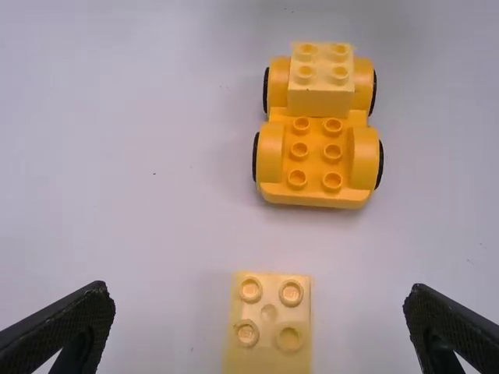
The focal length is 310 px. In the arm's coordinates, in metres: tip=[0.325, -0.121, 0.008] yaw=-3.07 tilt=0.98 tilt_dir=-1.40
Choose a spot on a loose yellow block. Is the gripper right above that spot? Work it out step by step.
Loose yellow block: at (269, 347)
Going straight down, the gripper lands at: (267, 312)
Offset right in the picture ≈ 0.000 m
Offset up in the picture ≈ -0.012 m
Picture right, in the arm's axes = (cos(yaw), sin(yaw)) = (cos(-3.07), sin(-3.07)) = (-0.997, -0.072)
Picture up, in the arm's axes = (-sin(yaw), cos(yaw)) = (0.072, -0.997)
Move = offset right · picture right + offset up · picture up = 0.000 · (-0.997, -0.072) + (-0.012) · (0.072, -0.997) = (-0.001, 0.012) m
Goal = tip + move = (0.325, -0.121) + (-0.001, 0.012) = (0.324, -0.109) m
Distance to move = √((-0.001)² + 0.012²) = 0.012 m
Lined up (within 0.02 m)? 0.012 < 0.02, so yes
